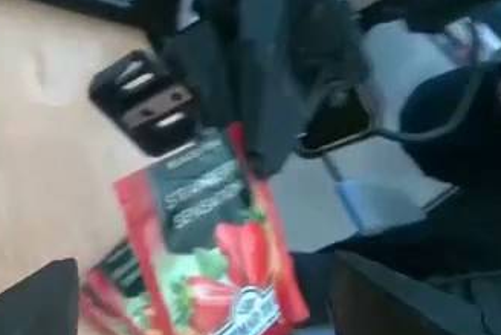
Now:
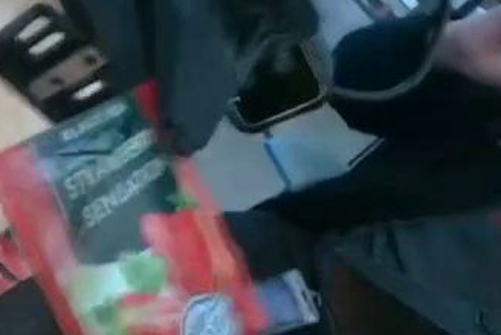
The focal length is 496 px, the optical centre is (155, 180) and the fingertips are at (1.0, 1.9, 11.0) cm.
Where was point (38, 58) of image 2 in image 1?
[130, 93]
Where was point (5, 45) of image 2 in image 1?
[107, 85]
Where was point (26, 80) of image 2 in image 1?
[120, 111]
